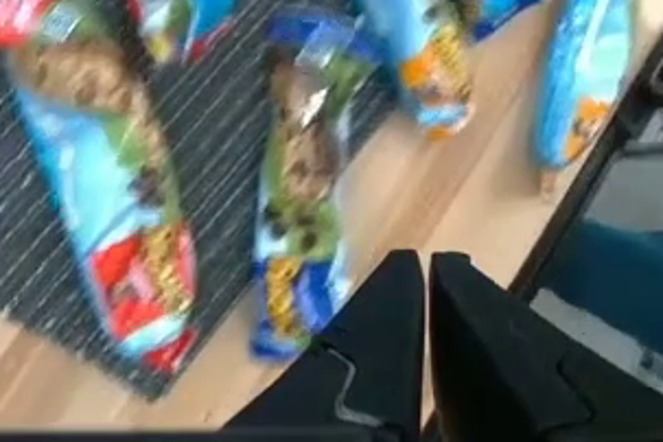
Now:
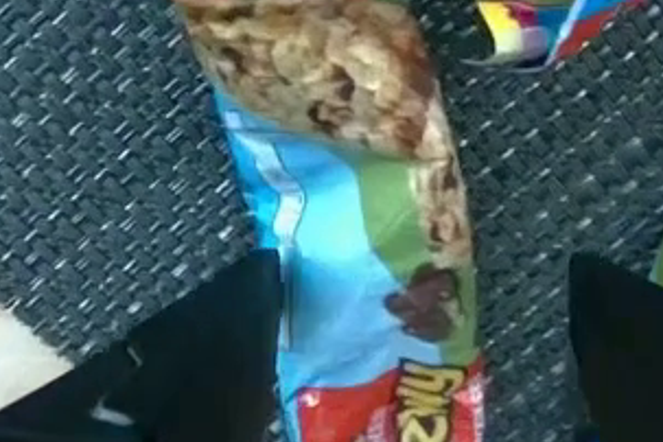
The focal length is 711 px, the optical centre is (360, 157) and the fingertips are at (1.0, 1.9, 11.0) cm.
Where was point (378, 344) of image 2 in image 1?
[127, 216]
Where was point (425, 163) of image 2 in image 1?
[136, 114]
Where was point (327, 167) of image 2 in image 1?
[85, 125]
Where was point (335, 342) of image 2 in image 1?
[102, 221]
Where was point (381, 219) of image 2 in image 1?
[118, 146]
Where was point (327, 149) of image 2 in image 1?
[84, 116]
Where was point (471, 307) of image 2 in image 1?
[173, 190]
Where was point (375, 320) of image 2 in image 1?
[122, 203]
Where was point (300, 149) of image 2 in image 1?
[69, 120]
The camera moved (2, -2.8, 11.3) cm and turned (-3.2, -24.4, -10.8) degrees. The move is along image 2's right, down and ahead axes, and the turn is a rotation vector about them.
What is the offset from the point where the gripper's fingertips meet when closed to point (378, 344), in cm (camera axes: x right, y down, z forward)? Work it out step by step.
Match in image 1: (127, 216)
Lens distortion: small
Corrected for the turn = (127, 216) rotated by (3.2, 24.4, 10.8) degrees = (434, 159)
Disparity in y = 159 − 344 = -185 px
Pixels from centre = 159 − 157 = 2 px
Depth = (focal length × move down − pixels from centre × move ahead) ÷ disparity = (711 × (-2.8) − 2 × 11.3) ÷ (-185) = (-1990.8 − 22.6) ÷ (-185) = -2013.4 ÷ (-185) = 10.9 cm
Right of the camera = (x − centre x) × depth ÷ focal length = (378 − 360) × 10.9 ÷ 711 = 0.3 cm
Down from the camera = (y − centre y) × depth ÷ focal length = (344 − 157) × 10.9 ÷ 711 = 2.9 cm
From the fingertips = (right, down, depth) − fingertips = (0.3, 2.9, 10.9) − (1.0, 1.9, 11.0) = (-0.7, 1.0, -0.1) cm
Between the fingers? yes
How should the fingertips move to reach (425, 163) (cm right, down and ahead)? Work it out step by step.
Match in image 1: (136, 114)
Lens distortion: small
Corrected for the turn = (136, 114) rotated by (3.2, 24.4, 10.8) degrees = (460, 64)
Disparity in y = 64 − 163 = -99 px
Pixels from centre = 64 − 157 = -93 px
Depth = (focal length × move down − pixels from centre × move ahead) ÷ disparity = (711 × (-2.8) − (-93) × 11.3) ÷ (-99) = (-1990.8 − (-1050.9)) ÷ (-99) = -939.9 ÷ (-99) = 9.5 cm
Right of the camera = (x − centre x) × depth ÷ focal length = (425 − 360) × 9.5 ÷ 711 = 0.9 cm
Down from the camera = (y − centre y) × depth ÷ focal length = (163 − 157) × 9.5 ÷ 711 = 0.1 cm
From the fingertips = (right, down, depth) − fingertips = (0.9, 0.1, 9.5) − (1.0, 1.9, 11.0) = (-0.1, -1.8, -1.5) cm
Between the fingers? no
